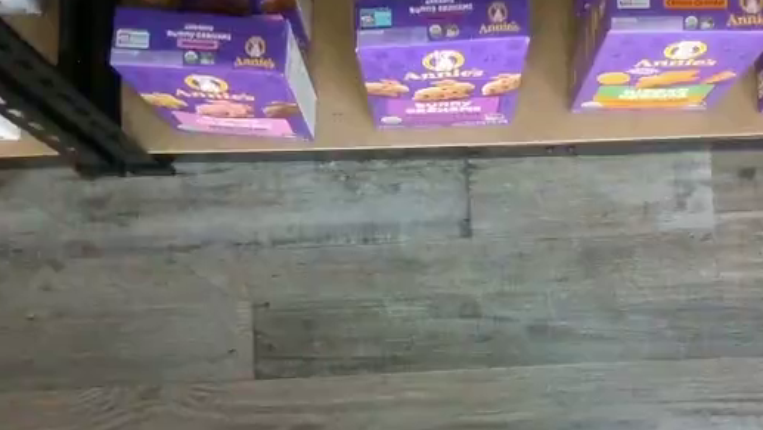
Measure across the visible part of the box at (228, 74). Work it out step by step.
Physical size ≈ 17.2 cm
Endpoints: (113, 67), (309, 79)
Apparent size = √((309 − 113)² + (79 − 67)²) = 196 px
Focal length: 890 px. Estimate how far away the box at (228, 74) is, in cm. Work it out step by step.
Depth = focal length × physical size / apparent size = 890 × 17.2 / 196 = 78.1 cm
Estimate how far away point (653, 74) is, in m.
0.795
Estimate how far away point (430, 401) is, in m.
0.949
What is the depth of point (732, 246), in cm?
96.3
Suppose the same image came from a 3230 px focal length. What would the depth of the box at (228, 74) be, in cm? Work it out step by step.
Depth = focal length × physical size / apparent size = 3230 × 17.2 / 196 = 283.4 cm
